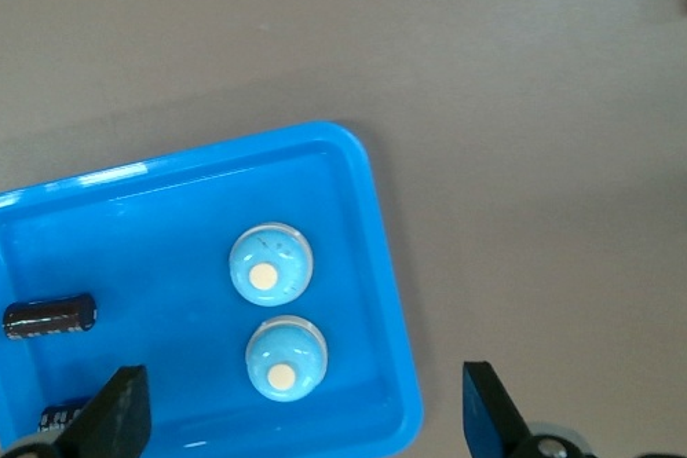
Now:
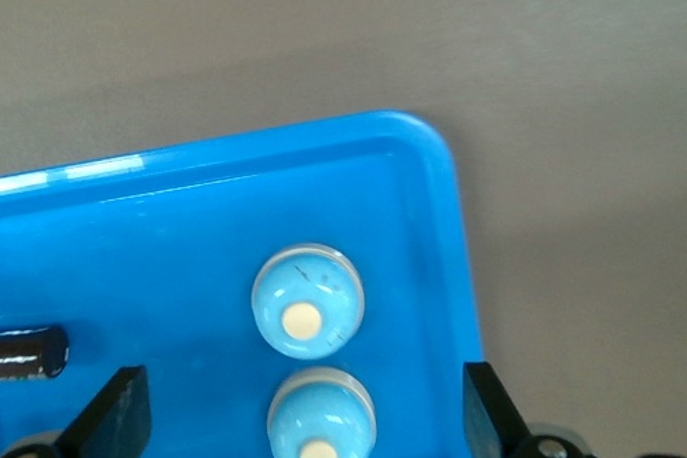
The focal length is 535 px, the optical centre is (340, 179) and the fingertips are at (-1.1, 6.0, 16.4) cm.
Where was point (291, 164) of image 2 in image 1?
[253, 164]
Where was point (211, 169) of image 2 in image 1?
[195, 171]
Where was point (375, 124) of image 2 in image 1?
[312, 132]
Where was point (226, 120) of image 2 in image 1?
[205, 134]
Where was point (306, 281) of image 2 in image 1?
[265, 248]
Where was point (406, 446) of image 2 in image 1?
[353, 372]
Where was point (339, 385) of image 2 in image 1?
[296, 326]
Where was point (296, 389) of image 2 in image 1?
[265, 331]
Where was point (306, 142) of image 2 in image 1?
[261, 147]
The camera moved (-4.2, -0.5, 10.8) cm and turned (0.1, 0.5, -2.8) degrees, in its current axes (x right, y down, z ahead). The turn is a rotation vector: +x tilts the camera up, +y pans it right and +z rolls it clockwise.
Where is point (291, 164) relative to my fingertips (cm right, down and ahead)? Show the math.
Match in image 1: (253, 164)
Lens distortion: small
Without the rotation = (253, 164) rotated by (-0.1, -0.5, 2.8) degrees = (249, 161)
Shift in x = 249 − 291 = -42 px
Pixels from centre = 249 − 340 = -91 px
Depth = (focal length × move right − pixels from centre × move ahead) ÷ shift = (535 × (-4.2) − (-91) × 10.8) ÷ (-42) = (-2247 − (-982.8)) ÷ (-42) = -1264.2 ÷ (-42) = 30.1 cm
Right of the camera = (x − centre x) × depth ÷ focal length = (291 − 340) × 30.1 ÷ 535 = -2.8 cm
Down from the camera = (y − centre y) × depth ÷ focal length = (164 − 179) × 30.1 ÷ 535 = -0.8 cm
Offset = (right, down, depth) − fingertips = (-2.8, -0.8, 30.1) − (-1.1, 6.0, 16.4) = (-1.7, -6.8, 13.7) cm
Between the fingers? no
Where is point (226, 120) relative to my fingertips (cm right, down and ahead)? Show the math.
Match in image 1: (205, 134)
Lens distortion: small
Without the rotation = (205, 134) rotated by (-0.1, -0.5, 2.8) degrees = (202, 128)
Shift in x = 202 − 226 = -24 px
Pixels from centre = 202 − 340 = -138 px
Depth = (focal length × move right − pixels from centre × move ahead) ÷ shift = (535 × (-4.2) − (-138) × 10.8) ÷ (-24) = (-2247 − (-1490.4)) ÷ (-24) = -756.6 ÷ (-24) = 31.5 cm
Right of the camera = (x − centre x) × depth ÷ focal length = (226 − 340) × 31.5 ÷ 535 = -6.7 cm
Down from the camera = (y − centre y) × depth ÷ focal length = (120 − 179) × 31.5 ÷ 535 = -3.5 cm
Offset = (right, down, depth) − fingertips = (-6.7, -3.5, 31.5) − (-1.1, 6.0, 16.4) = (-5.6, -9.5, 15.1) cm
Between the fingers? no
